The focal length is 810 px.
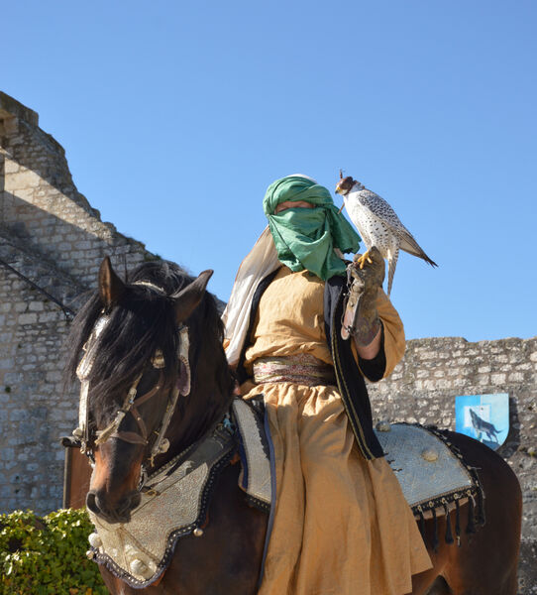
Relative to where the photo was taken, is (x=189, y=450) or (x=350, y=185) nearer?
(x=189, y=450)

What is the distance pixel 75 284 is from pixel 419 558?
10624 mm

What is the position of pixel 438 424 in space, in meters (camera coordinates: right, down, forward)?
(2.11, 1.58, 10.02)

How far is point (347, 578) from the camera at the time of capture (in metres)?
2.93

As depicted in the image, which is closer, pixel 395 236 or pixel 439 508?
pixel 439 508

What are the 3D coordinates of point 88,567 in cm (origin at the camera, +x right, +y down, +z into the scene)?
(-119, 179, 535)

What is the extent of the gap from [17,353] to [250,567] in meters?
10.7

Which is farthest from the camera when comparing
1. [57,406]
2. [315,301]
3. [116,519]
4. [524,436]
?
[57,406]

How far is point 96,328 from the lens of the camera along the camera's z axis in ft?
8.71

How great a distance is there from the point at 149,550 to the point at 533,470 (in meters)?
7.50

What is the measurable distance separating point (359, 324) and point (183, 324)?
773 millimetres

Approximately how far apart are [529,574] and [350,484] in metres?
6.12

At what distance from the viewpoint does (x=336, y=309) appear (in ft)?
10.9

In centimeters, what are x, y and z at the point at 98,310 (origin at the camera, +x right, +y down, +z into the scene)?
(-57, 5, 273)

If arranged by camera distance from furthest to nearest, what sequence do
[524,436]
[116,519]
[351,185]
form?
[524,436]
[351,185]
[116,519]

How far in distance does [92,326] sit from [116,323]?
0.15 meters

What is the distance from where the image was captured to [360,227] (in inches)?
166

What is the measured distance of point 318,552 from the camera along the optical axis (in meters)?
2.95

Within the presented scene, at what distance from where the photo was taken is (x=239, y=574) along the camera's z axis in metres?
2.71

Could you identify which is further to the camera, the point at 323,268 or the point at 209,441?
the point at 323,268

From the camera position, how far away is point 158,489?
2.68 metres

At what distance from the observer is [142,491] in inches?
104

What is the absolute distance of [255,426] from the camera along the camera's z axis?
301cm
